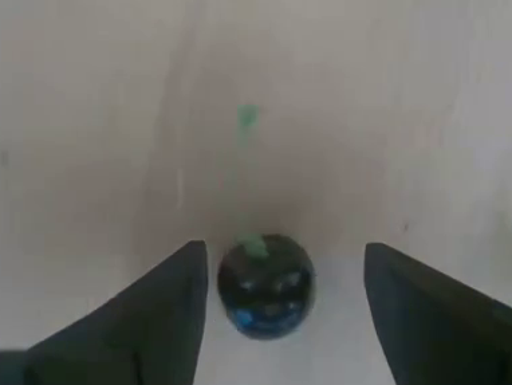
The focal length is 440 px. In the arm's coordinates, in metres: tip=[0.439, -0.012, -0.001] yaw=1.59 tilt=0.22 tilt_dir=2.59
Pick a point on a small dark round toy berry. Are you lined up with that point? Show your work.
Small dark round toy berry: pixel (266, 285)
Going straight down, the gripper lands at: (278, 268)
Offset right in the image: about -0.005 m
Offset up in the image: about -0.002 m
Image right, in the arm's axes = (cos(yaw), sin(yaw)) = (cos(1.59), sin(1.59)) = (-0.019, 1.000)
Image up, in the arm's axes = (-sin(yaw), cos(yaw)) = (-1.000, -0.019)
Move = offset right * image right + offset up * image up = -0.005 * (-0.019, 1.000) + (-0.002) * (-1.000, -0.019) = (0.002, -0.005) m
New position = tip + move = (0.439, -0.012) + (0.002, -0.005) = (0.441, -0.017) m
Distance to move = sqrt(0.002^2 + (-0.005)^2) = 0.005 m
Lined up (within 0.02 m)? 0.005 < 0.02, so yes
